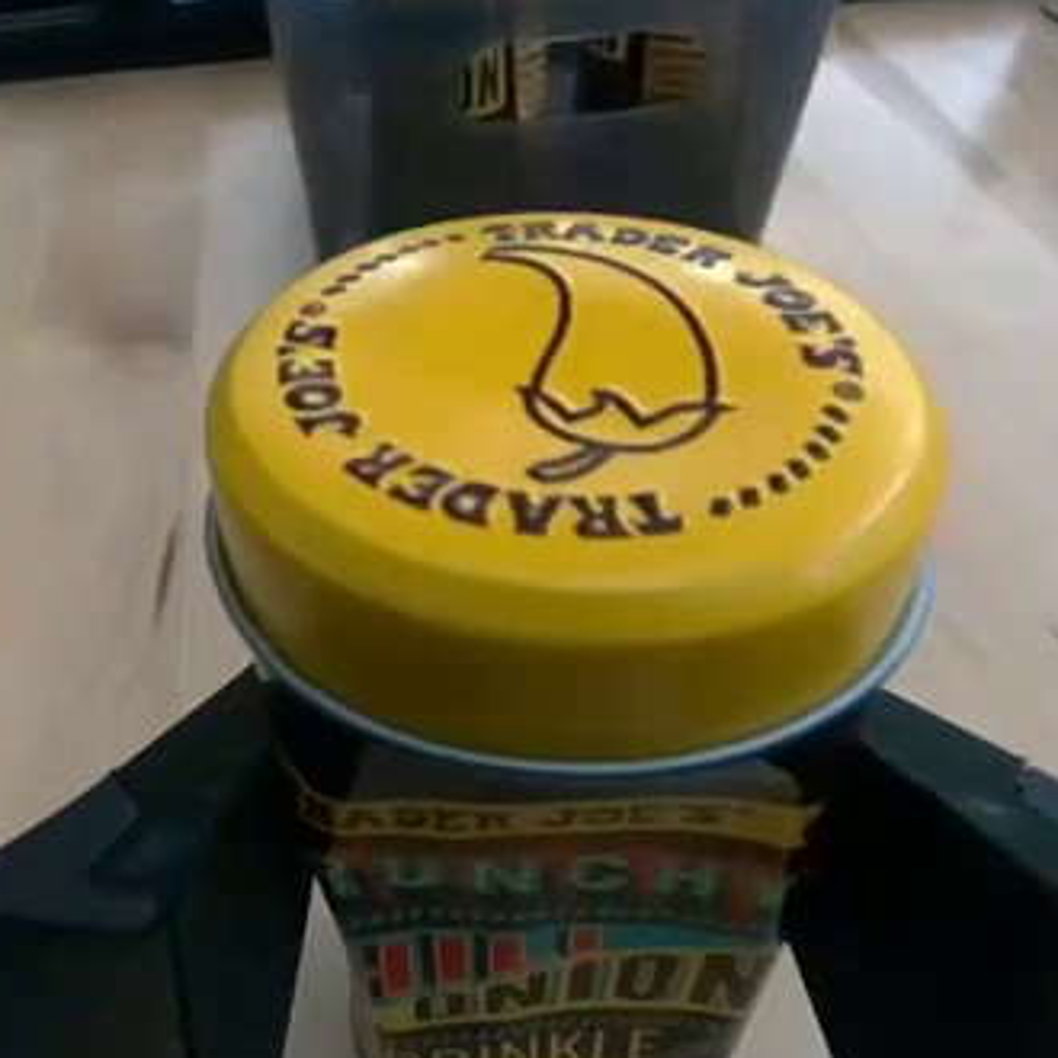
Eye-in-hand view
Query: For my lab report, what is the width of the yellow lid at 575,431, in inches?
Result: 1.6 in.
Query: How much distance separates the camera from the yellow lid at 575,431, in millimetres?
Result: 61 mm.
